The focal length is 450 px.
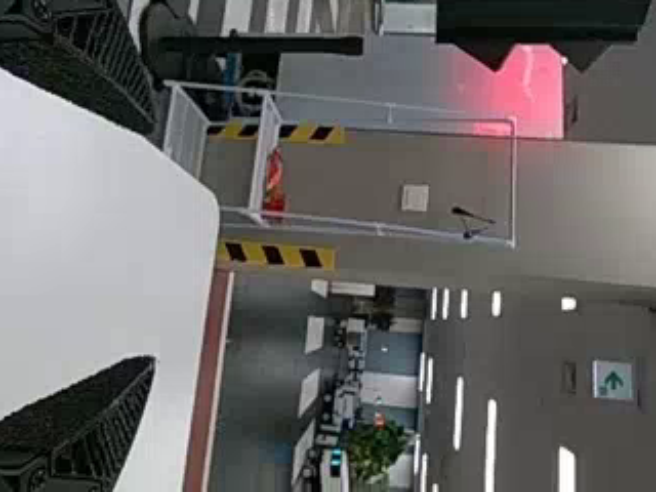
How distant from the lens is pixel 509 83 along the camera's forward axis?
7.326 ft

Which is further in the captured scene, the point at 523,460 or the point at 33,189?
the point at 523,460

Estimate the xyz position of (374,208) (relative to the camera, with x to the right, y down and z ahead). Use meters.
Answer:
(0.224, -0.184, 2.160)

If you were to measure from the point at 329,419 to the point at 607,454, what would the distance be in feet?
22.76

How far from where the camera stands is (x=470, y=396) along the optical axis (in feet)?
25.13

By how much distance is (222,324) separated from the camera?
3050 millimetres

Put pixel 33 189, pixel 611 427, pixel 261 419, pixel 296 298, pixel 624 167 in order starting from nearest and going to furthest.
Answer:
pixel 33 189
pixel 624 167
pixel 611 427
pixel 261 419
pixel 296 298

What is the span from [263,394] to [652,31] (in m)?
4.28

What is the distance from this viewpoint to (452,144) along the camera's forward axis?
2.18 meters

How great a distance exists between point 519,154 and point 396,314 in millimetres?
12503

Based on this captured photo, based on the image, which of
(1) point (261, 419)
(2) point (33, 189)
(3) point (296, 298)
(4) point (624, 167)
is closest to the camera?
(2) point (33, 189)

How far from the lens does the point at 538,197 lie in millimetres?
2074

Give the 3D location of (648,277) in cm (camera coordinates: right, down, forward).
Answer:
(143.2, 14.2, 194.9)

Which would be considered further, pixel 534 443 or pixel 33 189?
pixel 534 443

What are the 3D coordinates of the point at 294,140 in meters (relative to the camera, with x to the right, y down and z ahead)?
(-0.173, -0.542, 2.279)

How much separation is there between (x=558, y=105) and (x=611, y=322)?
1816 millimetres

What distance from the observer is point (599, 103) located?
3.54 m

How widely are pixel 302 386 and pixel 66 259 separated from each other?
21.644 feet

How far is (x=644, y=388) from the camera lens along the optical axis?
272.2cm

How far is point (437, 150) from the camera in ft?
7.17

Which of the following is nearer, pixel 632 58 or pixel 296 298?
pixel 632 58

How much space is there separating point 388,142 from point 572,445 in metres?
3.12

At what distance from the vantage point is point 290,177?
223.9 cm
